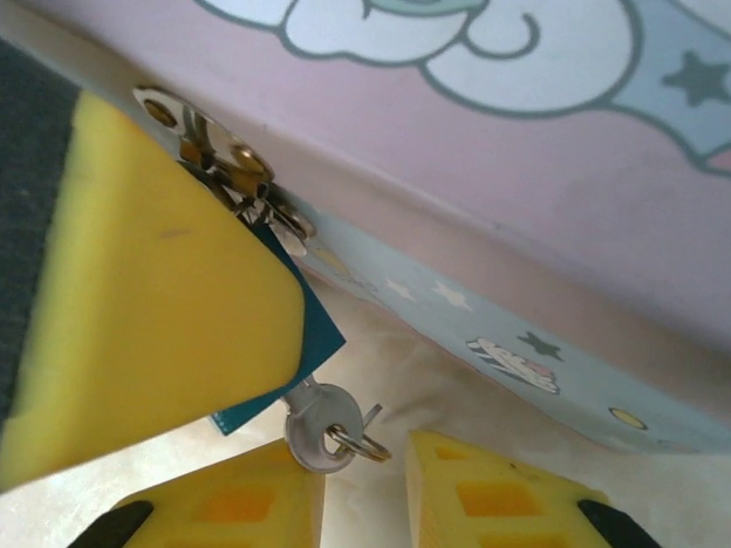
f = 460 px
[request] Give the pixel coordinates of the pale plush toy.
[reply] I don't see any pale plush toy in this image.
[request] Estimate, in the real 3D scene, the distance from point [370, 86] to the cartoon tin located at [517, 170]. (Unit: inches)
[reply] 0.7 in
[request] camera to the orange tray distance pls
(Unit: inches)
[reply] The camera can't see the orange tray from here.
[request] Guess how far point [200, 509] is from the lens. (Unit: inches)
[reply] 2.5 in
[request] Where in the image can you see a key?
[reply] [323, 427]
